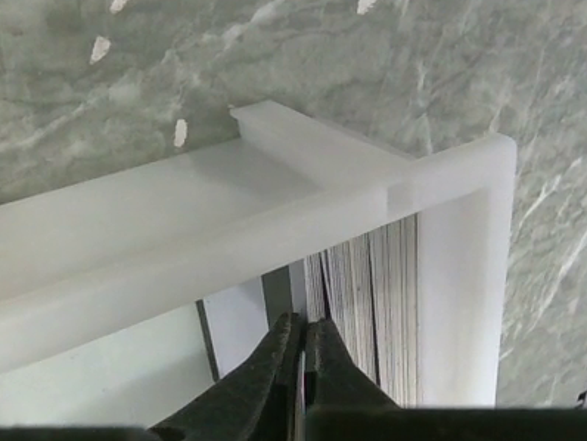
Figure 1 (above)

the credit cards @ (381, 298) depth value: 16.4 cm
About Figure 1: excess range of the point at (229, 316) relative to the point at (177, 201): 4.4 cm
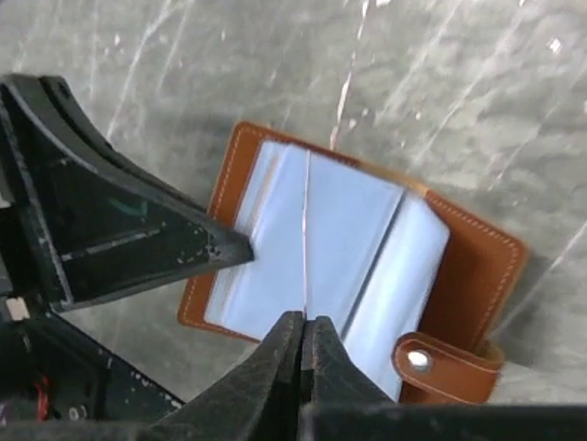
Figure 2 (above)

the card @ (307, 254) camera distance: 26.8 cm
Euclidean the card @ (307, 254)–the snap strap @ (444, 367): 8.4 cm
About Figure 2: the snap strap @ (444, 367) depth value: 21.5 cm
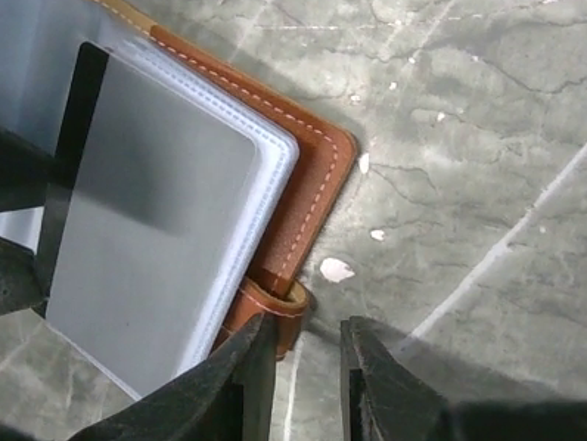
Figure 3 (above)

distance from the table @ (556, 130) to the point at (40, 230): 13.7 cm
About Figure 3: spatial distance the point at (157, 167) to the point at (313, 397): 7.6 cm
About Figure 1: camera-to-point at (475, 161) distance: 12.9 cm
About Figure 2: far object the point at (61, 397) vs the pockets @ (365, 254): the point at (61, 397)
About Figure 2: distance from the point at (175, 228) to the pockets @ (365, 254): 8.6 cm
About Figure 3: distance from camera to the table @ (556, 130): 11.8 cm
